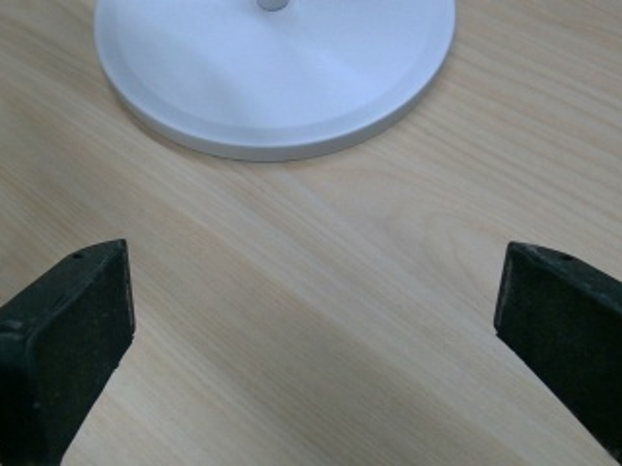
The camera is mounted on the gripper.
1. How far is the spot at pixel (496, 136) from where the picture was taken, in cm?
The distance between the lens and the spot at pixel (496, 136) is 22.5 cm.
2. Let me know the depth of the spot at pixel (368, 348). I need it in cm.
The estimated depth of the spot at pixel (368, 348) from the camera is 18.0 cm.
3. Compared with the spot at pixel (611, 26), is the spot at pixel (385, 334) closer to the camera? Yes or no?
Yes
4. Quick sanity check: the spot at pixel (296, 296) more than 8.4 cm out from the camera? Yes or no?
Yes
